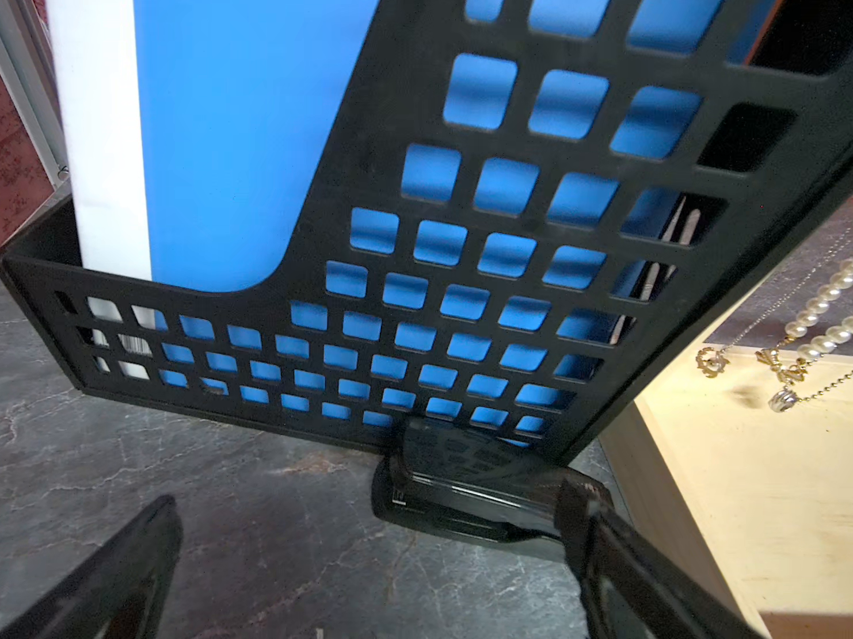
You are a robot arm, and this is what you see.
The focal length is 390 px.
Is the pendant at column 786, row 398 less than 50 centimeters from the gripper's fingertips? Yes or no? Yes
